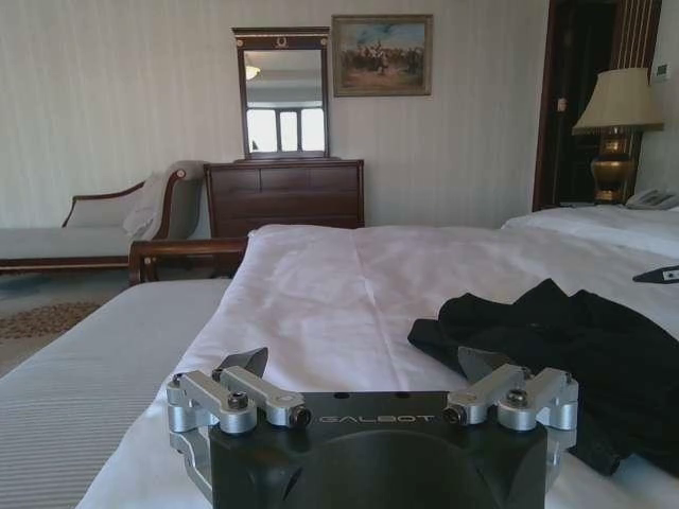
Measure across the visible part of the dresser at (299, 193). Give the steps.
True size ≈ 109.9 cm
Edges: (208, 201), (362, 189)
Size in pixels = sqrt((362 - 208)^2 + (201 - 189)^2) = 154 px
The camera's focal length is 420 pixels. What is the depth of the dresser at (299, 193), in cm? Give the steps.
Distance = focal length * true size / size in pixels = 420 * 109.9 / 154 = 299.7 cm
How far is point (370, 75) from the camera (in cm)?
330.5
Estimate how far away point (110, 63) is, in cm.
314.7
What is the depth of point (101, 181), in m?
3.338
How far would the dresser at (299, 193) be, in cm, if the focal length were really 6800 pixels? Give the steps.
Distance = focal length * true size / size in pixels = 6800 * 109.9 / 154 = 4852.7 cm
